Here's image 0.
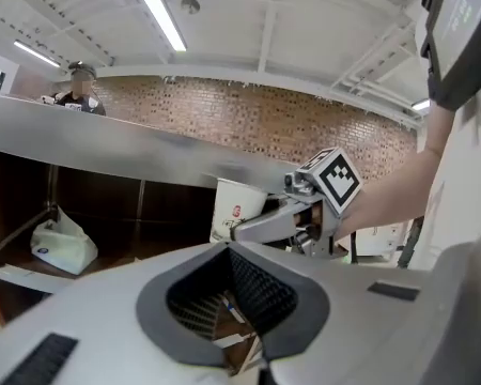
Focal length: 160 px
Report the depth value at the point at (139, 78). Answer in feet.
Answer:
Estimated at 6.4 ft.
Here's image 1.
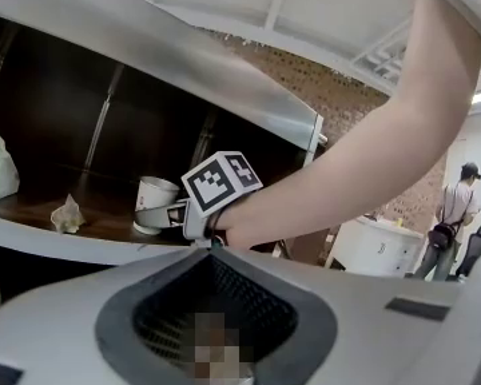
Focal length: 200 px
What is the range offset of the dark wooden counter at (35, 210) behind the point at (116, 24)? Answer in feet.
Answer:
About 0.2 ft further away.
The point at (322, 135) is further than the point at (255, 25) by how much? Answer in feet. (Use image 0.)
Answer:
Just about 3.1 ft.
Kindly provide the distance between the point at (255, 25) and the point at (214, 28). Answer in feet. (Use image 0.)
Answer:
Roughly 1.7 ft in a straight line.
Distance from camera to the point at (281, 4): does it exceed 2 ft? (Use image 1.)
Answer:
Yes
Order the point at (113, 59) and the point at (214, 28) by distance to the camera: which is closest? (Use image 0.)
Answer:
I'd say the point at (214, 28).
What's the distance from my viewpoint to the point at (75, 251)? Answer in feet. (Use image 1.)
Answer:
The depth is 0.7 ft.
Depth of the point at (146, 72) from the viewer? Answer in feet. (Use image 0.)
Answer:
6.3 ft from the camera.
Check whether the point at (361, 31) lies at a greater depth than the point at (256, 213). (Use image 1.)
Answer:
Yes
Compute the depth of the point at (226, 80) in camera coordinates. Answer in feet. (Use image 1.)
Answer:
Depth: 0.8 ft.
